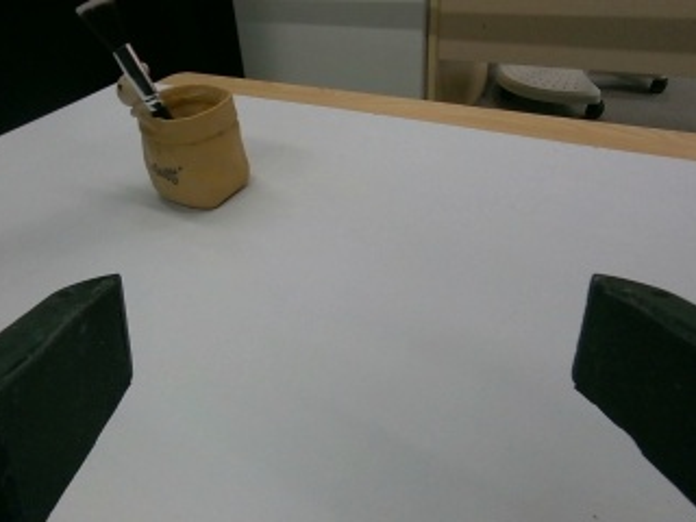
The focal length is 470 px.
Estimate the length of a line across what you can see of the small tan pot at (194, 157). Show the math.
Actual size ≈ 10.5 cm
Edges: (172, 88), (217, 206)
Apparent size = √((217 − 172)² + (206 − 88)²) = 126 px
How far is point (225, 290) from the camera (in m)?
0.302
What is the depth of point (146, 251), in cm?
34.4
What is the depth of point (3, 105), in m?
1.007
